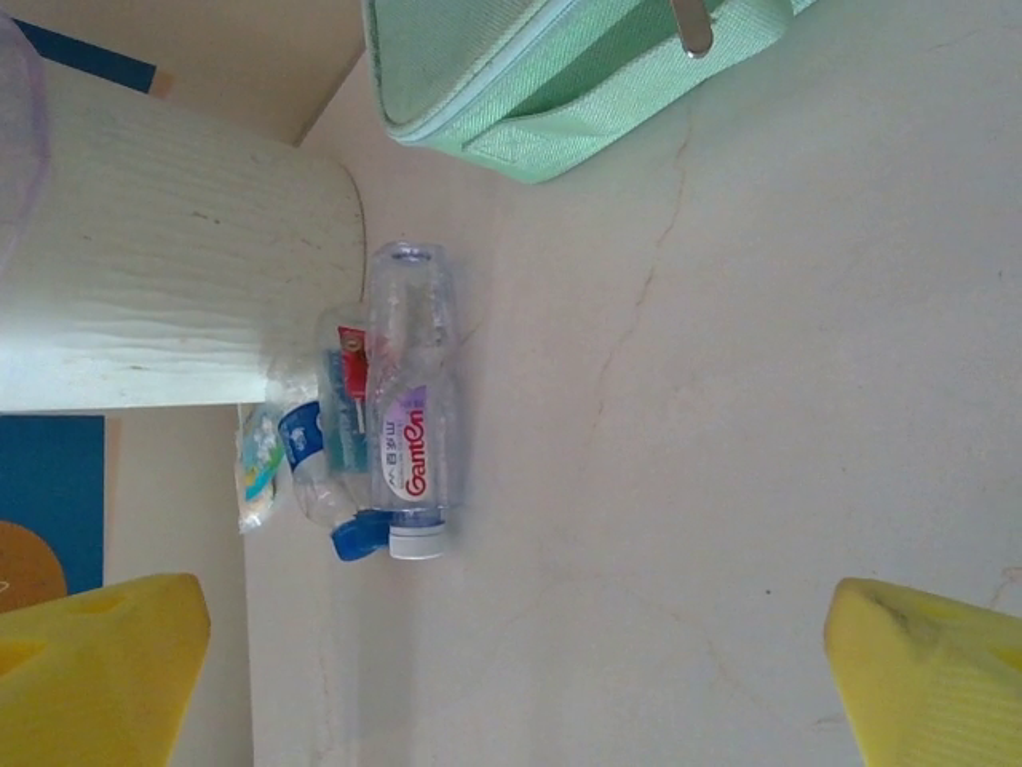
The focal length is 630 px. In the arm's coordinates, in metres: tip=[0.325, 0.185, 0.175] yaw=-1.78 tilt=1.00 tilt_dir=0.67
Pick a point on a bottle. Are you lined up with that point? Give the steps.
Bottle: pixel (417, 456)
Where the gripper would land if lowered straight down: (911, 525)
Error right in the image ≈ -0.230 m
Error up in the image ≈ 0.019 m
Image right, in the arm's axes = (cos(yaw), sin(yaw)) = (cos(-1.78), sin(-1.78)) = (-0.208, -0.978)
Image up, in the arm's axes = (-sin(yaw), cos(yaw)) = (0.978, -0.208)
Move = error right × image right + error up × image up = -0.230 × (-0.208, -0.978) + 0.019 × (0.978, -0.208) = (0.066, 0.221) m
Target = tip + move = (0.325, 0.185) + (0.066, 0.221) = (0.391, 0.406) m
Length of the move = √(0.066² + 0.221²) = 0.231 m
Lined up (within 0.02 m)? 0.231 ≥ 0.02, so no
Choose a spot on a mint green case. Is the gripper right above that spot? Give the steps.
Mint green case: pixel (516, 87)
Where the gripper would land if lowered straight down: (911, 525)
Error right in the image ≈ -0.105 m
Error up in the image ≈ 0.165 m
Image right, in the arm's axes = (cos(yaw), sin(yaw)) = (cos(-1.78), sin(-1.78)) = (-0.208, -0.978)
Image up, in the arm's axes = (-sin(yaw), cos(yaw)) = (0.978, -0.208)
Move = error right × image right + error up × image up = -0.105 × (-0.208, -0.978) + 0.165 × (0.978, -0.208) = (0.183, 0.068) m
Target = tip + move = (0.325, 0.185) + (0.183, 0.068) = (0.508, 0.253) m
Length of the move = √(0.183² + 0.068²) = 0.195 m
Lined up (within 0.02 m)? 0.195 ≥ 0.02, so no
